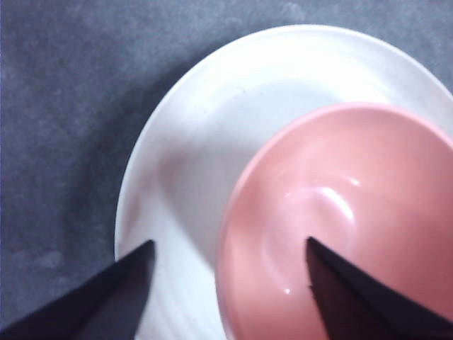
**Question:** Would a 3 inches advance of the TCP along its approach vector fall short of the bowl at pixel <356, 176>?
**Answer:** No

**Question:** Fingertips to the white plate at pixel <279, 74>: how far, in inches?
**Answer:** 3.9 inches, roughly.

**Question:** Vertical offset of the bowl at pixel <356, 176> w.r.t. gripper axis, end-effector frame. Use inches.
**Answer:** 0.4 inches up.

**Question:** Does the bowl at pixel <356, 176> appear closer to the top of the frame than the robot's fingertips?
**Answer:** Yes.

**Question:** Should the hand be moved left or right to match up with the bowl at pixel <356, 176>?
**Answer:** I'm going with right.

